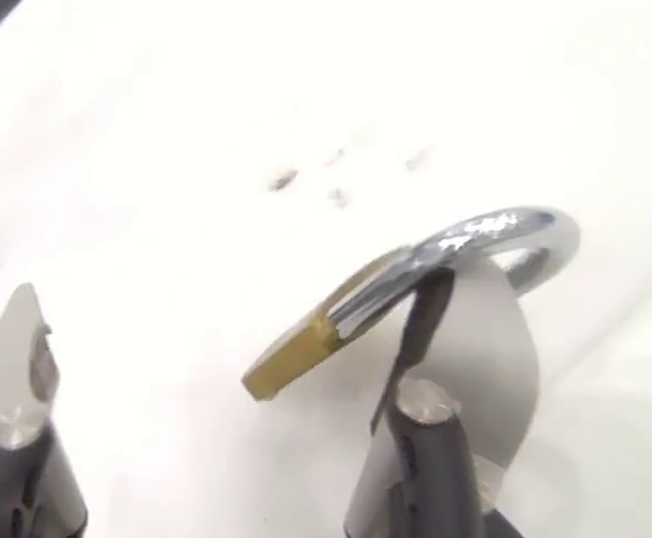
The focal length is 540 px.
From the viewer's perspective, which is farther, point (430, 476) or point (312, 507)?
point (312, 507)

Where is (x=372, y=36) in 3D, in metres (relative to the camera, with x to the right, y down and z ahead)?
(0.017, -0.090, 0.219)

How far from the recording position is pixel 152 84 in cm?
25.9

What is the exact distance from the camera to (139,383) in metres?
0.18

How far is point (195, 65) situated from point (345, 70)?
7.9 cm

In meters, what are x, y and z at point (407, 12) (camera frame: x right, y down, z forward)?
(0.031, -0.099, 0.219)

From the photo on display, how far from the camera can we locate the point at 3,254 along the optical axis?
24.1cm

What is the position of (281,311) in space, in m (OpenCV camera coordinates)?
(-0.015, 0.014, 0.175)

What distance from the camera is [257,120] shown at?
22.0cm

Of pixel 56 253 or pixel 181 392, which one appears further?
pixel 56 253

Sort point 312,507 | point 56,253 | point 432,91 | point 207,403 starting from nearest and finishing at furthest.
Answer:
point 312,507 → point 207,403 → point 432,91 → point 56,253

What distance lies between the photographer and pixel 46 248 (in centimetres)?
23.2

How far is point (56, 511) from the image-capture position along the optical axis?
7.6 cm

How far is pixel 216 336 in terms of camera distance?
18.0 cm

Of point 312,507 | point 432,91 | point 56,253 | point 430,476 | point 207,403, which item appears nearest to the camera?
point 430,476

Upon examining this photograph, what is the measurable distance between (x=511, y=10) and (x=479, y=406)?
0.17 metres

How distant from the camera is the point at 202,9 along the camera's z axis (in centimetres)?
27.1

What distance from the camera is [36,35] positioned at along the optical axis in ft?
1.10

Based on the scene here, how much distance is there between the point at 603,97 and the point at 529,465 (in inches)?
4.35

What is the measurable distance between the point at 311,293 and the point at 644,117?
0.353 feet

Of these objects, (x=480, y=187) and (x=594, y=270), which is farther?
(x=480, y=187)

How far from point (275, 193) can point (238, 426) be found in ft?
0.28

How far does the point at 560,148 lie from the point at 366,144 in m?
0.06
